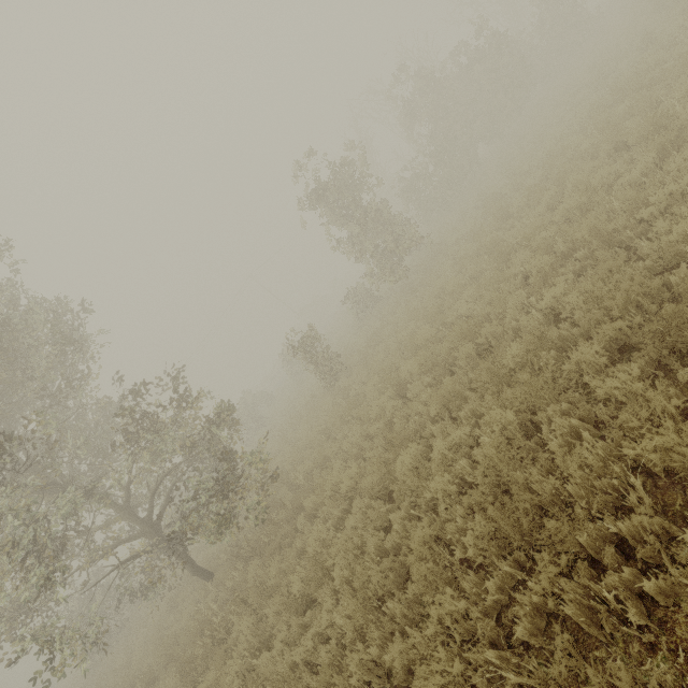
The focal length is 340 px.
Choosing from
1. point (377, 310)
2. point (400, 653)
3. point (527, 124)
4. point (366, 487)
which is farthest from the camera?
point (527, 124)

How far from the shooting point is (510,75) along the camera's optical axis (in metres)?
18.5

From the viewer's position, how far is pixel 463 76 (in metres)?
20.5

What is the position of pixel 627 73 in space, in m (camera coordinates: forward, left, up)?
(10.12, -8.33, 7.95)

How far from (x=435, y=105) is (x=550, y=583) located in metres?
24.6

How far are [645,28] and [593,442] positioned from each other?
1810 centimetres

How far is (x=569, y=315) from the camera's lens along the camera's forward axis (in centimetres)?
546

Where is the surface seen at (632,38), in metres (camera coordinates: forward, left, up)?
(13.10, -10.99, 11.65)

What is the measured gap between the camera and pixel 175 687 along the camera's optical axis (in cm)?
821

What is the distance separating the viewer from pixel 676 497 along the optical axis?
121 inches

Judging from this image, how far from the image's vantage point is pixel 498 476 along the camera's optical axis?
4613 mm

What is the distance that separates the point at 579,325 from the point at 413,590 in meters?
4.48

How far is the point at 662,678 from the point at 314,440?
9833mm

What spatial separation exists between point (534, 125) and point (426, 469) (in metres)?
19.4

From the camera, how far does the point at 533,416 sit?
4.70 m

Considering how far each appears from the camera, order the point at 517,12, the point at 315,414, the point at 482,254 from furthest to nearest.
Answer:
the point at 517,12 → the point at 315,414 → the point at 482,254

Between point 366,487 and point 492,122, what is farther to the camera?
point 492,122

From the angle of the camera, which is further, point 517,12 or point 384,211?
point 517,12

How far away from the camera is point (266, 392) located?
29.7 meters

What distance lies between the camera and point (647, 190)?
5.66m

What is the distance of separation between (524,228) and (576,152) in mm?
3667

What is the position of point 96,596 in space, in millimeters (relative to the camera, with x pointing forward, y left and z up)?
(16703, 12031, -12240)

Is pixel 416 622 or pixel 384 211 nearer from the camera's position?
pixel 416 622
